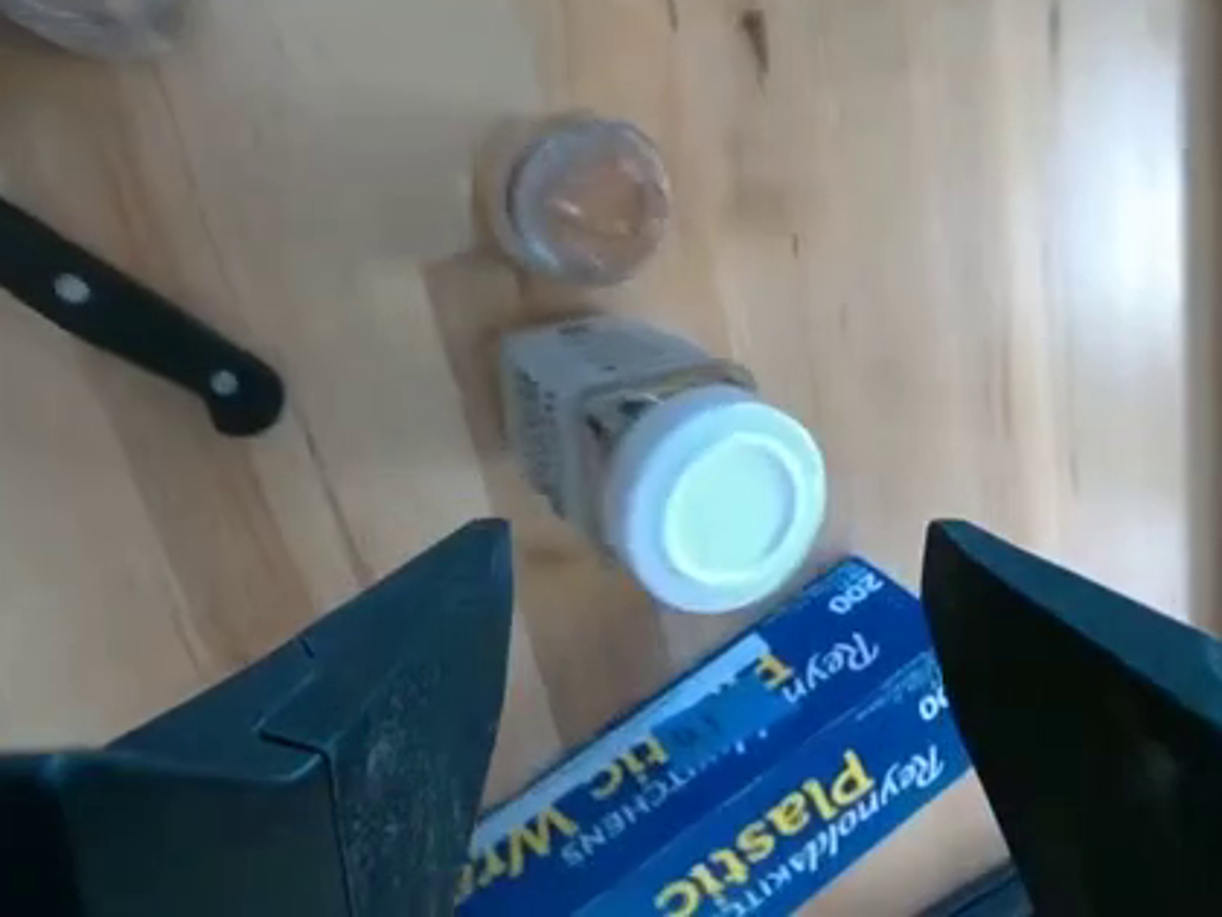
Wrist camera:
<question>How about the round white plastic jar cap at column 717, row 464, does it exceed 3 centimeters across?</question>
<answer>Yes</answer>
<question>So how far away from us is the round white plastic jar cap at column 717, row 464 in this picture (centimetres)? No need to be exact. Digits only.</question>
<answer>18</answer>
